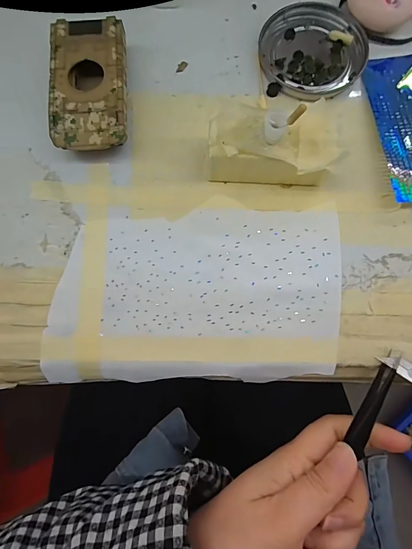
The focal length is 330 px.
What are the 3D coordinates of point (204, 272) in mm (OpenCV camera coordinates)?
(-1, -1, 218)

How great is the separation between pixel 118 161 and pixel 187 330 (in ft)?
0.423

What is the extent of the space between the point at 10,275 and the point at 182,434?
229 millimetres

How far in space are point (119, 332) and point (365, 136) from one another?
0.712 feet

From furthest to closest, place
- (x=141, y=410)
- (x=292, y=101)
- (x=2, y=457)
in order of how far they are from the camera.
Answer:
1. (x=2, y=457)
2. (x=141, y=410)
3. (x=292, y=101)

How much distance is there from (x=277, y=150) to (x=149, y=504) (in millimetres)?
221

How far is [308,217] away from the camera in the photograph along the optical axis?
22.5 centimetres

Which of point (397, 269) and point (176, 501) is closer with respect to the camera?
point (176, 501)

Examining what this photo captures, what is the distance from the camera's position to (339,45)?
0.249 metres

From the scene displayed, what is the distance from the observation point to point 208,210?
8.90 inches

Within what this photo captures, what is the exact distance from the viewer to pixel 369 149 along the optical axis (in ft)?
0.764

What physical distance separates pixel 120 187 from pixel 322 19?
0.671 ft

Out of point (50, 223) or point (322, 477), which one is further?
point (50, 223)

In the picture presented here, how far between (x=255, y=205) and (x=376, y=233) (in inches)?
3.28

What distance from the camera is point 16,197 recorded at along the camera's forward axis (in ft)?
0.762

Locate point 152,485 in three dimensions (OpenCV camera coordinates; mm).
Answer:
(-33, 130, 203)

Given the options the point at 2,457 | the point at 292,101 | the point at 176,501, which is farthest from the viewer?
the point at 2,457

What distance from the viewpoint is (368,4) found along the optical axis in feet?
0.790

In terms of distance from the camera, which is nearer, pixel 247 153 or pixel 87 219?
pixel 247 153

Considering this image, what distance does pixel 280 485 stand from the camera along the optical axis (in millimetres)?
190

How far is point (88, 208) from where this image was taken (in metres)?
0.229

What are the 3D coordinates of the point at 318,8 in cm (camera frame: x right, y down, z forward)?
(8.7, -20.6, 25.5)

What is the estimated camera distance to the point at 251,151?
200mm
